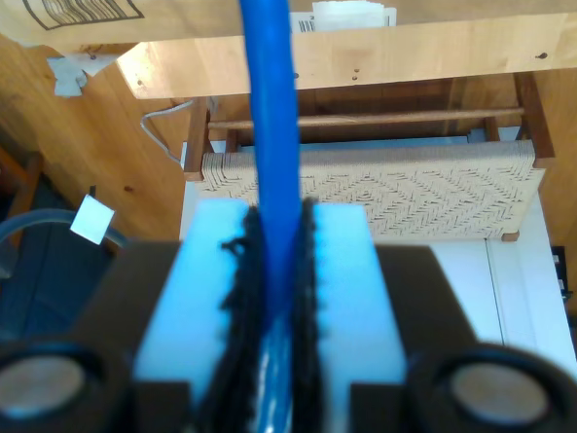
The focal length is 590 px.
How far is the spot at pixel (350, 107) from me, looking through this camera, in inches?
64 in.
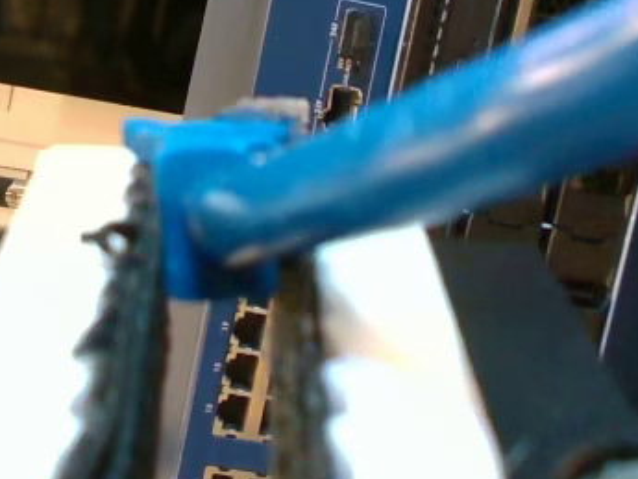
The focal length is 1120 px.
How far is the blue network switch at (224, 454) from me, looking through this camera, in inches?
15 in.
